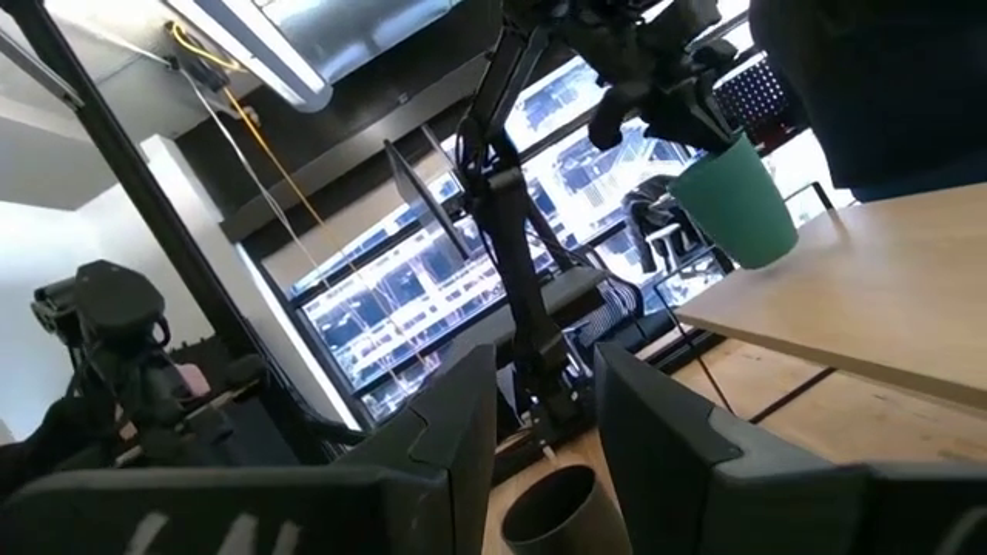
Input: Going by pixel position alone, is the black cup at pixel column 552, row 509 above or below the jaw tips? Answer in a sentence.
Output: In the picture, the black cup at pixel column 552, row 509 is below the jaw tips.
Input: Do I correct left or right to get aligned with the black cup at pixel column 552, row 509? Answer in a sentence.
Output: With the gripper as reference, the black cup at pixel column 552, row 509 sits to the right.
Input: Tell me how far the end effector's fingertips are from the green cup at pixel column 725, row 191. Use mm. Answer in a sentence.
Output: The straight-line distance between the gripper tips and the green cup at pixel column 725, row 191 is 365 millimetres.
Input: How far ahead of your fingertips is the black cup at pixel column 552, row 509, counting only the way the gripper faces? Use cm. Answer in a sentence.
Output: For the fingertips to be even with the black cup at pixel column 552, row 509, the arm must advance 18.3 centimetres.
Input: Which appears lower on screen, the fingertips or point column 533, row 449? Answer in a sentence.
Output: In the picture, point column 533, row 449 appears lower than the fingertips.
